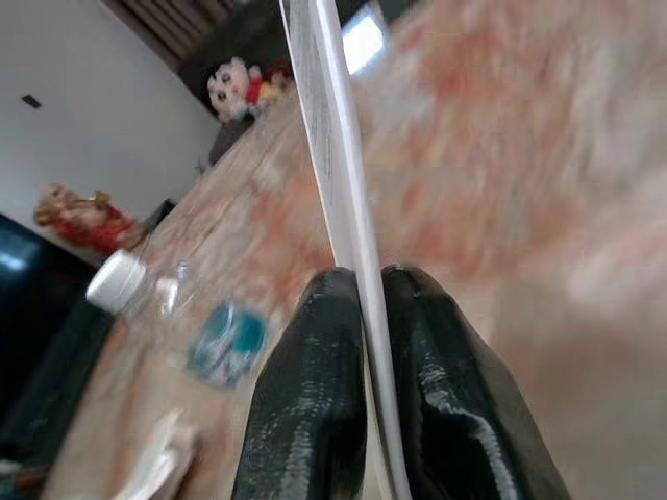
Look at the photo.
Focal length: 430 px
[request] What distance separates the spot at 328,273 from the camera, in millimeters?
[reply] 81 mm
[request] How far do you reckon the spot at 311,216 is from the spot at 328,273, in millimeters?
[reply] 339 mm
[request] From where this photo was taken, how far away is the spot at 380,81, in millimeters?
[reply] 502 mm
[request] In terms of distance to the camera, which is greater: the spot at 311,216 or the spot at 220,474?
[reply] the spot at 311,216
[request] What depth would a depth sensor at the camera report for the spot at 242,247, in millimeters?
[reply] 501 mm
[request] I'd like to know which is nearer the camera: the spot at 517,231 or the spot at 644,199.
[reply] the spot at 644,199
